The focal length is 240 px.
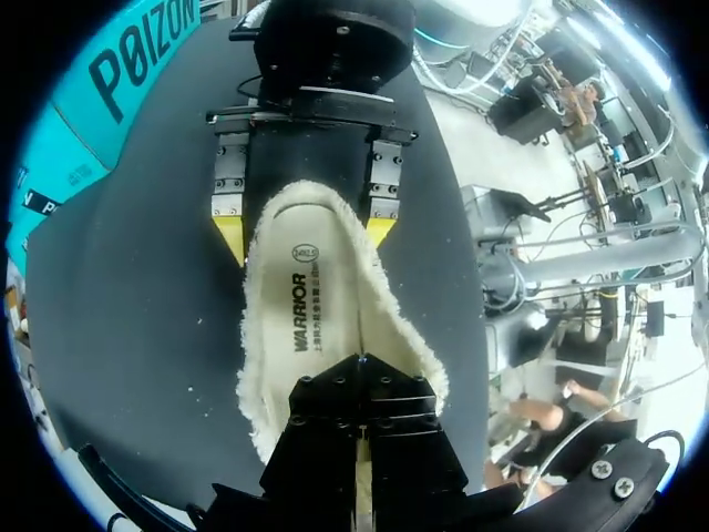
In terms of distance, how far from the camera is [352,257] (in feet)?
0.484

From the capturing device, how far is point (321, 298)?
14.9cm

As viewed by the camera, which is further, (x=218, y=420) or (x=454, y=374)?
(x=454, y=374)

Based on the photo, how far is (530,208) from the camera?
2.431ft

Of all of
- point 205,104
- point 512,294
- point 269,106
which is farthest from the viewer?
point 512,294

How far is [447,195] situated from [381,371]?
0.664ft

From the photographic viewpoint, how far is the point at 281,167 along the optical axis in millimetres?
178

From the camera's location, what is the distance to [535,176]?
5.268ft

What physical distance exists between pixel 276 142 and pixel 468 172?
140.6 centimetres

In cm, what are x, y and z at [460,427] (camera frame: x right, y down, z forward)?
(10.9, 17.0, 20.0)

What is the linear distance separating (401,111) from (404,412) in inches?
11.45

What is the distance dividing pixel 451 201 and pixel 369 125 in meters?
0.141

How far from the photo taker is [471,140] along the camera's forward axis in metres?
1.337

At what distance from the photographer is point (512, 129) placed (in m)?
1.389

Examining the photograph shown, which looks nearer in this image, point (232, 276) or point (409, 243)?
point (232, 276)

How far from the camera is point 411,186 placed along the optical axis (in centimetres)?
21.4

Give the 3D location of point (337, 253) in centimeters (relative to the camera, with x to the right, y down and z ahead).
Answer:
(-1.6, -1.3, 15.1)

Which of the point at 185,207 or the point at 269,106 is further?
the point at 185,207

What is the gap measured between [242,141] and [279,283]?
0.093m

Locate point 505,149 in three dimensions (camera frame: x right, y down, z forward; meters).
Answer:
(1.215, -1.044, 1.490)

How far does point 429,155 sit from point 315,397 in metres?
0.251

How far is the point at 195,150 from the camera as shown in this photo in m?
0.155

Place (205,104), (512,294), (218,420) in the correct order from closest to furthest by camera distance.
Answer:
(218,420) → (205,104) → (512,294)
